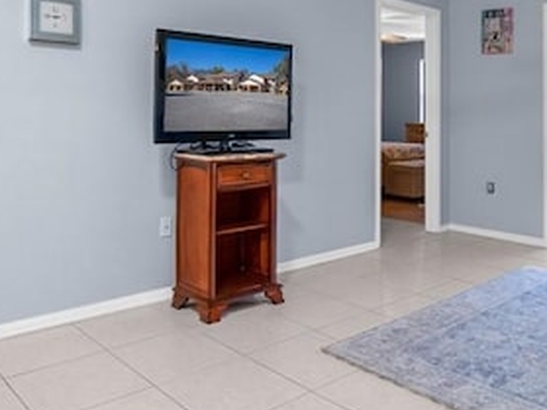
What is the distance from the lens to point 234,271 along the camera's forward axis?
146 inches

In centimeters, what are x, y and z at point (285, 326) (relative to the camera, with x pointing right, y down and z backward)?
(7, 64, -320)

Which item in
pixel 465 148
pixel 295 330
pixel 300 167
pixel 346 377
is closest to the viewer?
pixel 346 377

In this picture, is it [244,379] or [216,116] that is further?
[216,116]

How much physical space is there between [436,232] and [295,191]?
184 cm

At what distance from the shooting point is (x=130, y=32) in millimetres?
3266

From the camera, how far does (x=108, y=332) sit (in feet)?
10.4

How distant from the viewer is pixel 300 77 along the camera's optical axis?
409 centimetres

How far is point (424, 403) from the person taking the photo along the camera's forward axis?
2.37 m

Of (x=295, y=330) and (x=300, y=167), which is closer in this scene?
(x=295, y=330)

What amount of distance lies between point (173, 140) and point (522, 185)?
3.16 m

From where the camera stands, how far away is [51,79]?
10.0ft

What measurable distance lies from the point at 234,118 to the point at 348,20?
58.7 inches

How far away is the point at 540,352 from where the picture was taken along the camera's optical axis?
276 cm

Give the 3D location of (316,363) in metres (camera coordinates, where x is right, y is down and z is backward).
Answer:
(0.21, 0.71, -2.74)

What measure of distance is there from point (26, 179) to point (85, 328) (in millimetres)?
843

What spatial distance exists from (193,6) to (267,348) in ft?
6.73

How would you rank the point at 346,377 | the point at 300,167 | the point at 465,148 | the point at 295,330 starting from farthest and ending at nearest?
the point at 465,148 → the point at 300,167 → the point at 295,330 → the point at 346,377

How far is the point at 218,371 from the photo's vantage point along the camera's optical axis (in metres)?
2.69

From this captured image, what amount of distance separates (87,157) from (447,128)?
342cm

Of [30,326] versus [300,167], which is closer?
[30,326]

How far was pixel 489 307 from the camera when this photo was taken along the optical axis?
3.36m

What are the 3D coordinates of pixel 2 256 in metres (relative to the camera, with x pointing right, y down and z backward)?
(-1.35, 0.24, -3.06)
